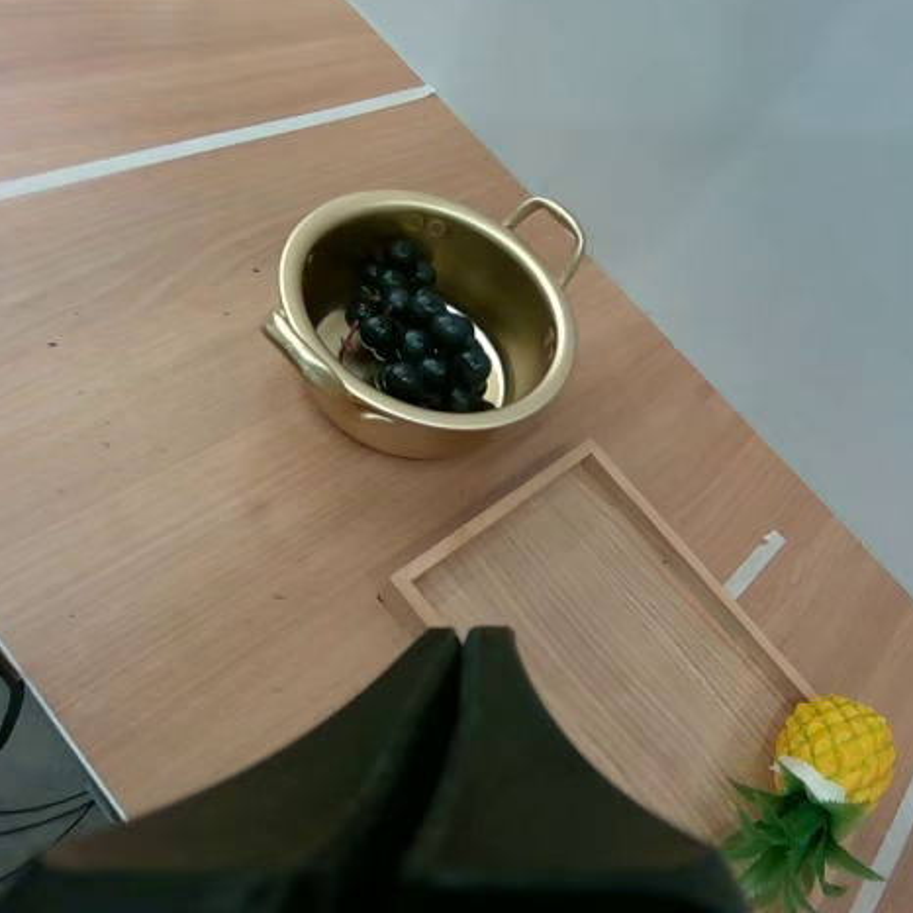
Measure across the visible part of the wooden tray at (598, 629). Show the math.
Actual size: about 19.3 cm
Edge pixels: (490, 510), (728, 778)
Apparent size = sqrt((728 - 490)^2 + (778 - 510)^2) = 358 px
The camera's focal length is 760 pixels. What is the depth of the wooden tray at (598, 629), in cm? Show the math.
Distance from the camera = focal length * actual size / apparent size = 760 * 19.3 / 358 = 41.0 cm
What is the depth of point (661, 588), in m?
0.45
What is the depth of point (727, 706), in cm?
42.9
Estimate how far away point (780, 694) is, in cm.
44.6
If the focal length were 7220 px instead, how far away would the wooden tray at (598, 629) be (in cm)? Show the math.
Distance from the camera = focal length * actual size / apparent size = 7220 * 19.3 / 358 = 389.2 cm
